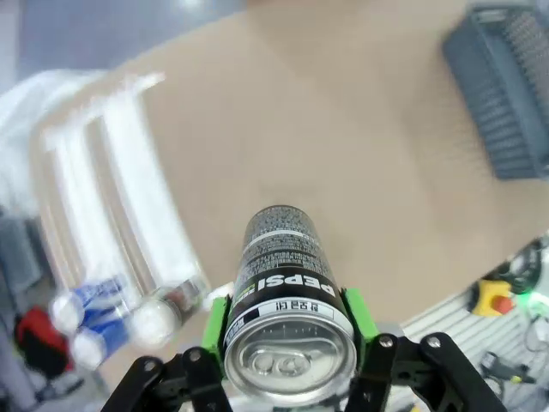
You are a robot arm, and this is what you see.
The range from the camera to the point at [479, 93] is 0.400 metres.
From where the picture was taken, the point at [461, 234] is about 0.459 metres away.
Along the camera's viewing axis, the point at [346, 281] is 0.458 metres out.
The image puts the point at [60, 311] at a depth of 0.313 metres.
